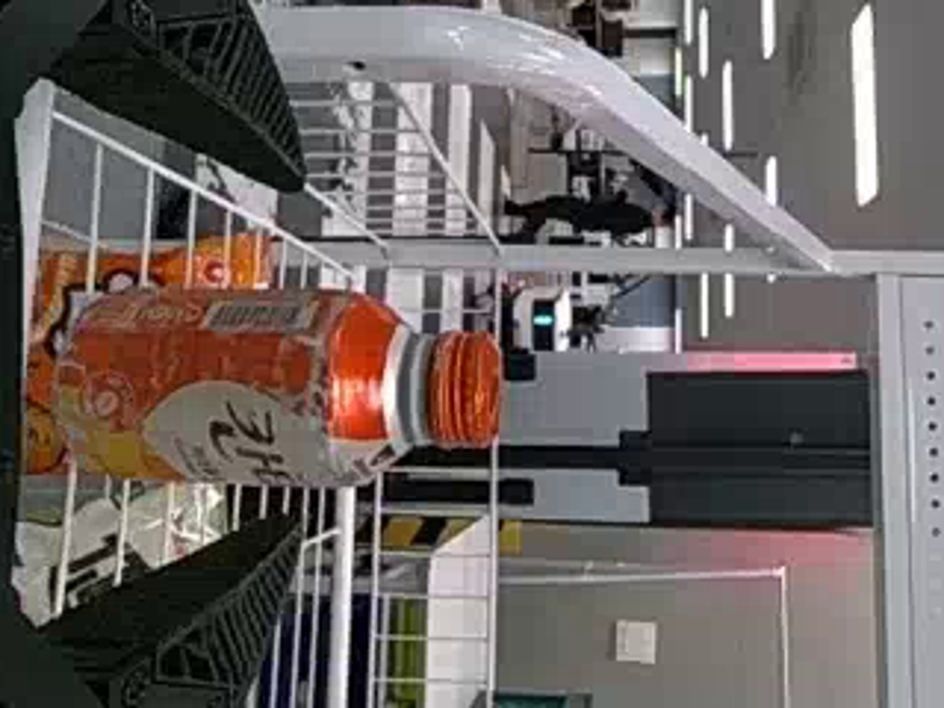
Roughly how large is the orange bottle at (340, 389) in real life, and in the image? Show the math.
Real span ≈ 13.4 cm
Edge pixels: (51, 382), (499, 393)
Apparent span = sqrt((499 - 51)^2 + (393 - 382)^2) = 448 px
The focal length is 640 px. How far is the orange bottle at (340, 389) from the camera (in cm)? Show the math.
Depth = focal length * real span / apparent span = 640 * 13.4 / 448 = 19.1 cm
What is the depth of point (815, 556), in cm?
191.1
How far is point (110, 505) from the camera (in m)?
0.392
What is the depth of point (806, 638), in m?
1.887
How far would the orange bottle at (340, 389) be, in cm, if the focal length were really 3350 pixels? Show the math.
Depth = focal length * real span / apparent span = 3350 * 13.4 / 448 = 100.2 cm
